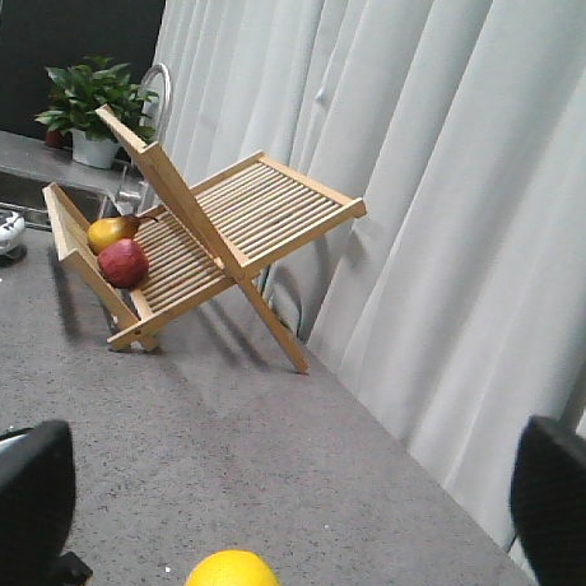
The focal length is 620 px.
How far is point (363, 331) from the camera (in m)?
0.91
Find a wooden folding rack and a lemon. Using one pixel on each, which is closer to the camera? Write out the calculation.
Wooden folding rack: pixel (245, 217), depth ≈ 101.6 cm
Lemon: pixel (231, 580), depth ≈ 37.6 cm
Depths: 37.6 < 101.6
Closer: lemon
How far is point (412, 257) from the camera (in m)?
0.84
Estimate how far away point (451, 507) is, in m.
0.70
